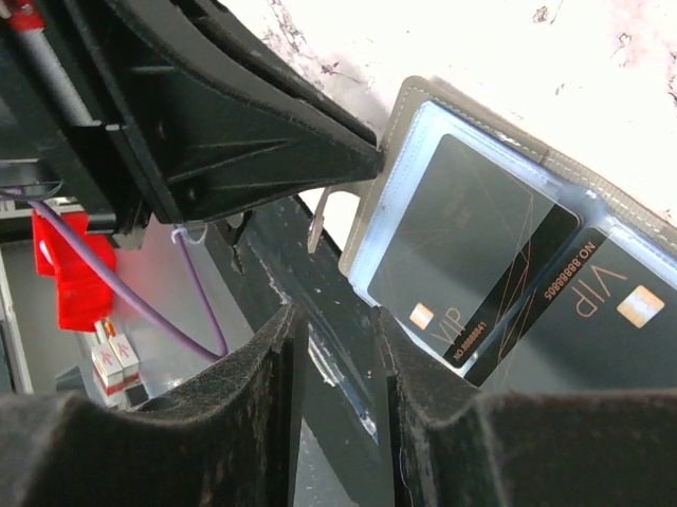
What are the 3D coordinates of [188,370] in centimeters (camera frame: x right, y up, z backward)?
(-16.5, -12.9, -51.2)

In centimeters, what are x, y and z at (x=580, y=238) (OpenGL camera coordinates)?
(7.6, 0.5, -14.2)

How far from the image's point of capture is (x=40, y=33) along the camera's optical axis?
113 millimetres

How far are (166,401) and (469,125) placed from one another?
12.8cm

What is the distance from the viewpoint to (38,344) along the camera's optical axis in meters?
2.055

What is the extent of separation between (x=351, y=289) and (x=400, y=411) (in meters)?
0.189

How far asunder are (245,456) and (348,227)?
0.186m

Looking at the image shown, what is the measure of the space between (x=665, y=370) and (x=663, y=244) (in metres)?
0.037

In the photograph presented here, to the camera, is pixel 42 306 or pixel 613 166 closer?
pixel 613 166

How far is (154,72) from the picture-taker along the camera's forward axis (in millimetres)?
138

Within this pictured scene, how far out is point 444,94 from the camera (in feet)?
0.539

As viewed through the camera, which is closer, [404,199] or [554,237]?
[554,237]

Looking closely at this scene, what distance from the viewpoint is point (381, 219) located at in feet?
0.628

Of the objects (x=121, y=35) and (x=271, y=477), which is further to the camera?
(x=121, y=35)

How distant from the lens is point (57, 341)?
2.091 m

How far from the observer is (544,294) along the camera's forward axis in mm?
154

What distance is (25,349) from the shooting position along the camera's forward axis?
203.0 cm
